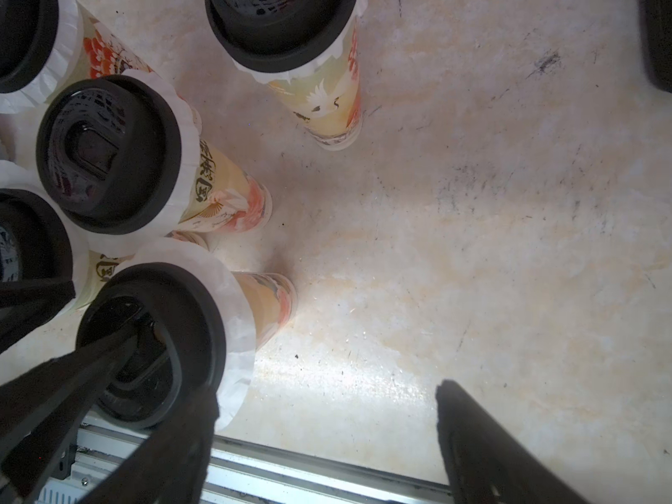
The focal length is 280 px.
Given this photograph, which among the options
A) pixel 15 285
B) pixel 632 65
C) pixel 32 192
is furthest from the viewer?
pixel 632 65

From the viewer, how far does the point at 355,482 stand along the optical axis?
1.014ft

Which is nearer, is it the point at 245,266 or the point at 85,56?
the point at 85,56

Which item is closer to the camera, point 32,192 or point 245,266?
point 32,192

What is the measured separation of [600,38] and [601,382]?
12.06 inches

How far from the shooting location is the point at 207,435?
8.9 centimetres

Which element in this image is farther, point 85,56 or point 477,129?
point 477,129

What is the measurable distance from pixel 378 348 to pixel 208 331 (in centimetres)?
20.7

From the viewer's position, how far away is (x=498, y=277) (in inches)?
11.51

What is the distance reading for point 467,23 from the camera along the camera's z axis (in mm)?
301

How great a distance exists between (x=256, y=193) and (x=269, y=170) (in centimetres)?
6.1

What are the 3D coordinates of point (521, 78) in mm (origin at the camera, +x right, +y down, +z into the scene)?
(187, -164, 292)

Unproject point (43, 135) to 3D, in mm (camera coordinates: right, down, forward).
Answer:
(-170, -63, 155)

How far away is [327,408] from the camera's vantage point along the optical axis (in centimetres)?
31.9

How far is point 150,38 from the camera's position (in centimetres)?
37.1

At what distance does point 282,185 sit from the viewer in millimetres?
333

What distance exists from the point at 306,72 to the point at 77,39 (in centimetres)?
17.2

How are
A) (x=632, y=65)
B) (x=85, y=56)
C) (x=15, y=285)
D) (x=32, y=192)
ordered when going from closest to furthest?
(x=15, y=285)
(x=32, y=192)
(x=85, y=56)
(x=632, y=65)

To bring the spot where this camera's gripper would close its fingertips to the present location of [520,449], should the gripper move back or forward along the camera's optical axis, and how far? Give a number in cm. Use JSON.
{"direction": "back", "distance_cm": 2.6}

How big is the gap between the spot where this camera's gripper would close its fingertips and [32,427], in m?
0.108

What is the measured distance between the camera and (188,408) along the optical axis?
0.078 meters

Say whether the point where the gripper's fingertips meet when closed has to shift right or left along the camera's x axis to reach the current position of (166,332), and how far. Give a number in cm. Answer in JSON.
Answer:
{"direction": "left", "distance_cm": 8.1}

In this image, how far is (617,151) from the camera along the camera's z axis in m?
0.277

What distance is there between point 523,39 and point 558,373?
0.311 meters

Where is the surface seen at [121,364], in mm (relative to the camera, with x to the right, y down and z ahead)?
(-111, 54, 141)

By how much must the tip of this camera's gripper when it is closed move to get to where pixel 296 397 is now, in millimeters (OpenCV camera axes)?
(-42, 106, 229)

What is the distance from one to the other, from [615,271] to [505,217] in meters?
0.105
